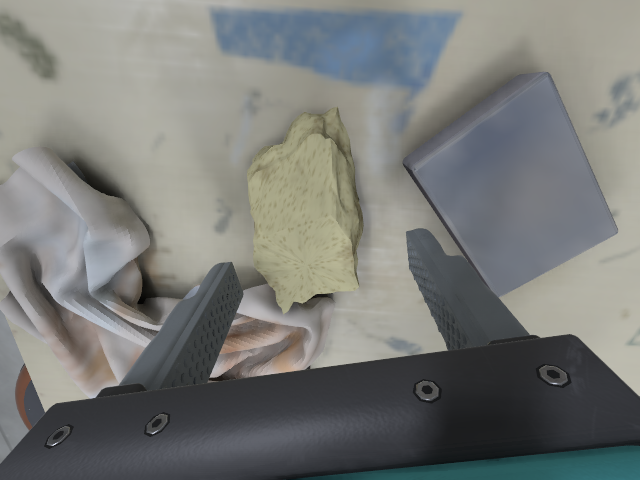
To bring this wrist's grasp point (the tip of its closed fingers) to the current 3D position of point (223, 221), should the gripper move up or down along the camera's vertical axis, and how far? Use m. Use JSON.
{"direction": "up", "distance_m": 0.023}

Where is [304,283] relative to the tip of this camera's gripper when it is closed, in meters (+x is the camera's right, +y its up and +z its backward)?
(-0.009, -0.012, -0.020)

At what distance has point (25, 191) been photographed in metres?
0.187

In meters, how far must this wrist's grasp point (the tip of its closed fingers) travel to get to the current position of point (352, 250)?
0.021

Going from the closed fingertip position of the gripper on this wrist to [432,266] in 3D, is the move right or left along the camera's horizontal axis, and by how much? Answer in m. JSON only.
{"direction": "right", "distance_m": 0.040}

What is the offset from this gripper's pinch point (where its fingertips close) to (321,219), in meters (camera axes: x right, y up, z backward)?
(0.001, 0.022, -0.006)

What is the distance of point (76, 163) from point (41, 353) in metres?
0.164

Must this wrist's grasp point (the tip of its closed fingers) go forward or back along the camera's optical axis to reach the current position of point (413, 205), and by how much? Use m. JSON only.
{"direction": "forward", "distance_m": 0.037}

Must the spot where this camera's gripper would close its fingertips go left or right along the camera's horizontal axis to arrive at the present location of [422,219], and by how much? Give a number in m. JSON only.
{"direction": "right", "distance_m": 0.063}

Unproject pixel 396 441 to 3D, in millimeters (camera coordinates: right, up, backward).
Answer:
(12, -31, -48)

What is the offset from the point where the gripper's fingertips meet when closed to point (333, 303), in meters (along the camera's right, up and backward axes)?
(0.009, -0.031, -0.061)

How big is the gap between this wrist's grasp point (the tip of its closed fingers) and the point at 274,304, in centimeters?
5.9

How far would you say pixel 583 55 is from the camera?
0.155 m

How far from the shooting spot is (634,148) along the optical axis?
0.173 metres

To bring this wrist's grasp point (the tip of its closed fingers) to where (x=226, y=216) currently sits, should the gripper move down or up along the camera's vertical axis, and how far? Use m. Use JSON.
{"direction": "up", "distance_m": 0.026}

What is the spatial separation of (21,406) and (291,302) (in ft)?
3.799

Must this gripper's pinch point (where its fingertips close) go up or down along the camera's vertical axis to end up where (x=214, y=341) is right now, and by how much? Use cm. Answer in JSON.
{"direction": "down", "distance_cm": 2.7}

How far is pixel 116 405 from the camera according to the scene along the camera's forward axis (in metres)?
0.066

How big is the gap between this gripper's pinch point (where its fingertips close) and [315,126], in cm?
7.1

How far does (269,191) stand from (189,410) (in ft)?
0.388
